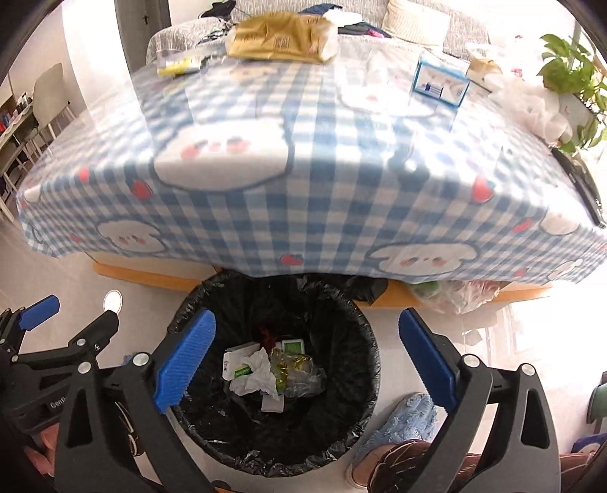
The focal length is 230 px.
Verify: the point at column 340, row 204 has smaller depth from the camera than the trash located at column 273, row 370. Yes or no?
yes
how much further is the point at column 375, row 432 than the black bin located at column 342, row 303 from the cam
Use cm.
7.8
Work out how far the point at column 342, row 203 is from the camera's viewpoint. Use cm.
15.9
camera to the point at column 413, row 59 distance pls
Use cm.
36.4
How far away from the viewer does the point at column 394, row 110 sit, in cm?
17.7
Give me the direct distance from the trash located at column 273, row 370 to the black bin located at column 342, row 303. Use cm.
22.4
Depth of the point at column 362, row 126 from the viewer, in cm?
15.5
How far from the camera would you say the point at column 139, row 134 is, in cm?
15.7
